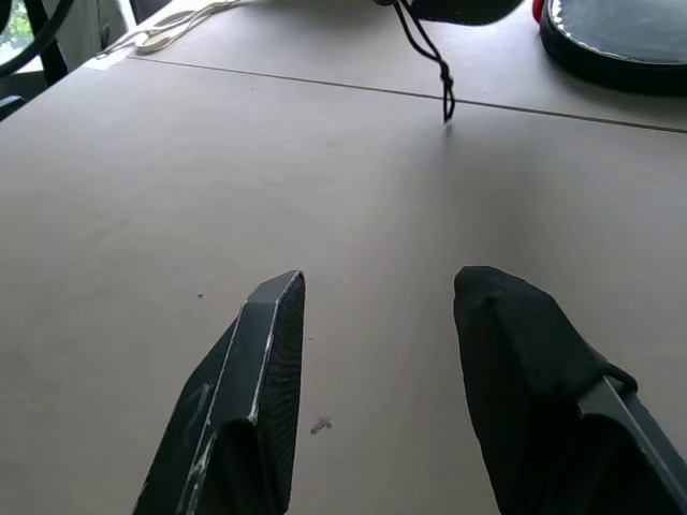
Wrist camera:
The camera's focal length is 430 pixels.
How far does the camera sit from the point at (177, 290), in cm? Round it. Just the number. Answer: 23
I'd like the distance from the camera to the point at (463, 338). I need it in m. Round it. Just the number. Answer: 0.09
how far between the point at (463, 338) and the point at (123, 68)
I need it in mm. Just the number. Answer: 519
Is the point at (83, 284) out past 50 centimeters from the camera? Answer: no
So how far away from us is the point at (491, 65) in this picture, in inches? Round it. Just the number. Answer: 12
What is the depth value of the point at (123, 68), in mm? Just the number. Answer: 471
